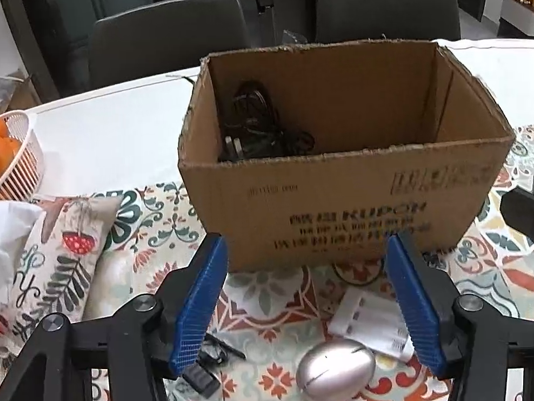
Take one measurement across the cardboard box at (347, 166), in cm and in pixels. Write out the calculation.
Real size: about 19.6 cm
Edges: (337, 44), (355, 259)
Apparent size = sqrt((355 - 337)^2 + (259 - 44)^2) = 216 px
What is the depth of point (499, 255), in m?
0.29
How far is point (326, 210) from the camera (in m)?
0.23
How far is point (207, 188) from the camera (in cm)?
20.4
